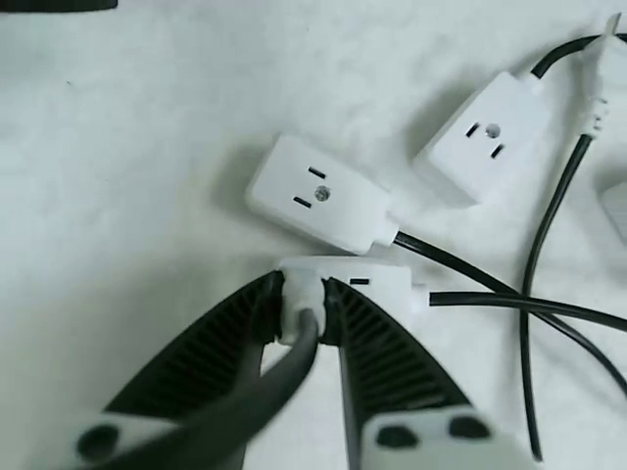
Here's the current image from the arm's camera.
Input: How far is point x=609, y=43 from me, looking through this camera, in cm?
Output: roughly 17.9 centimeters
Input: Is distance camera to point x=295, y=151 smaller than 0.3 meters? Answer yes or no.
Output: yes
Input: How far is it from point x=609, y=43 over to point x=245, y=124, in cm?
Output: roughly 15.1 centimeters
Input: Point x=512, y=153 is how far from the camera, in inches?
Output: roughly 6.5 inches
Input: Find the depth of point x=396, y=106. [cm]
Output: roughly 18.7 centimeters
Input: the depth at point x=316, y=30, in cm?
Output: roughly 19.2 centimeters
